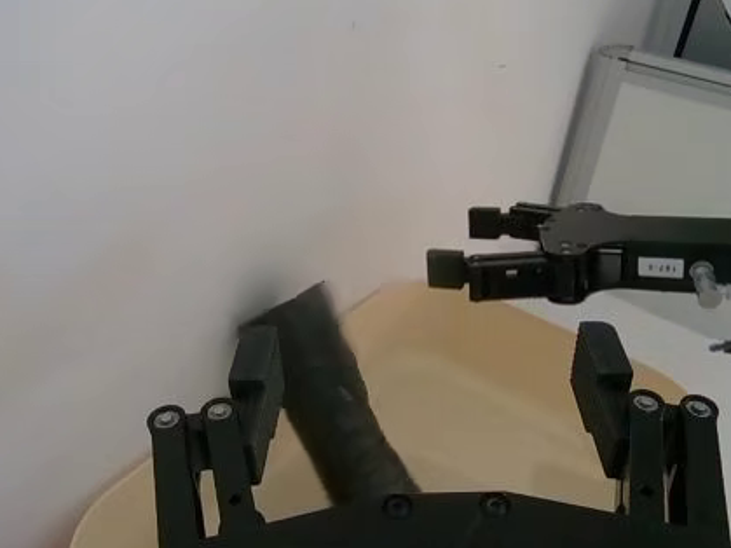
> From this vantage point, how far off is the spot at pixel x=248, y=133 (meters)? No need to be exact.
0.34 meters
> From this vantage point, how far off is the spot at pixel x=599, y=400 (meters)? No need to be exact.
0.15 meters
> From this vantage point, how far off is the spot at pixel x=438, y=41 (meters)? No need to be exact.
0.47 meters
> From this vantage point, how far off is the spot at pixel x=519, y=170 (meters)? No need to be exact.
0.72 meters
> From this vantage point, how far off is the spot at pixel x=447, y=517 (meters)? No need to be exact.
0.11 meters
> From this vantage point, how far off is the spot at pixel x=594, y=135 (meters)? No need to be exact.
0.81 meters
